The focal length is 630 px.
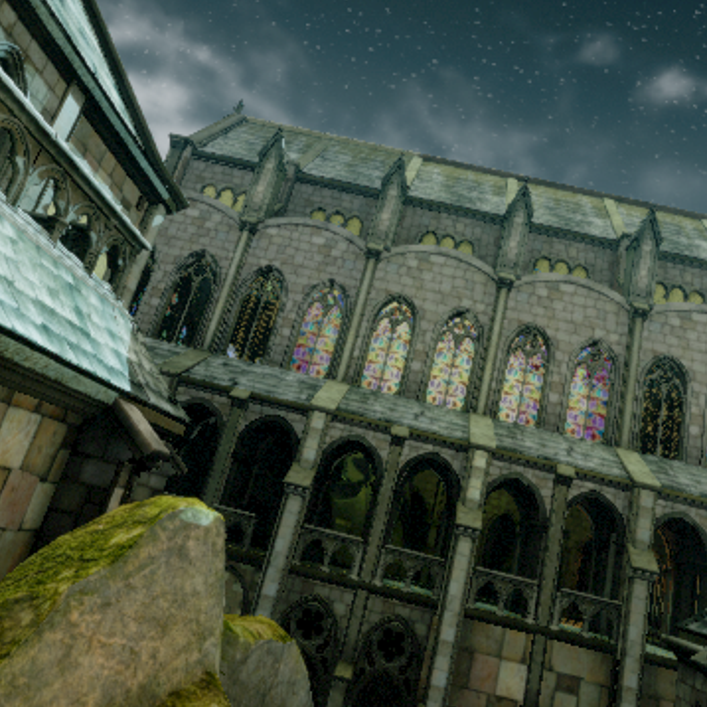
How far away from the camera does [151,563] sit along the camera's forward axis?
6.14m

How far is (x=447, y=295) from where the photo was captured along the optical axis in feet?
91.5

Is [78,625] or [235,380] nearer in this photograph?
[78,625]

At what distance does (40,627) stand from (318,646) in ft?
64.5

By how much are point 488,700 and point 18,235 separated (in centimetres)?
2006

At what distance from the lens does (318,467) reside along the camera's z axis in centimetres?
2347

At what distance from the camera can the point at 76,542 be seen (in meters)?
6.57

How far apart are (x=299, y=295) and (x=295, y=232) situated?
123 inches

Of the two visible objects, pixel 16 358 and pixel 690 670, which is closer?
pixel 16 358

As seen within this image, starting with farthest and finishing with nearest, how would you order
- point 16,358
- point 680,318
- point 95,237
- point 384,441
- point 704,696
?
1. point 680,318
2. point 384,441
3. point 704,696
4. point 95,237
5. point 16,358

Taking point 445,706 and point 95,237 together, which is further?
point 445,706

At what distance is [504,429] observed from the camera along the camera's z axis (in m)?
25.0

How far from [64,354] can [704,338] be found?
88.5 ft

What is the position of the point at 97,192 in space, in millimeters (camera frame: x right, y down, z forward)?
(-3505, -2271, 9007)

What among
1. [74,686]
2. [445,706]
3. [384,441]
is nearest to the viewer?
[74,686]

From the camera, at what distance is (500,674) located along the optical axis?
20972 mm

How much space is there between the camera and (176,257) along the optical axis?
29148 mm

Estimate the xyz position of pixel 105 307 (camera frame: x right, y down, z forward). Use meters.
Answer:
(-3.57, -0.72, 9.57)

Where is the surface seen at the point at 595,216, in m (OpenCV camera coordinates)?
(13.96, -7.95, 34.72)

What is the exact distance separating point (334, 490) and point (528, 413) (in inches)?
554

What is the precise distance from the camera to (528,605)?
70.3 ft

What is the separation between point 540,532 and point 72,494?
58.7 feet

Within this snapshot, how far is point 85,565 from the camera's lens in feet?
19.7
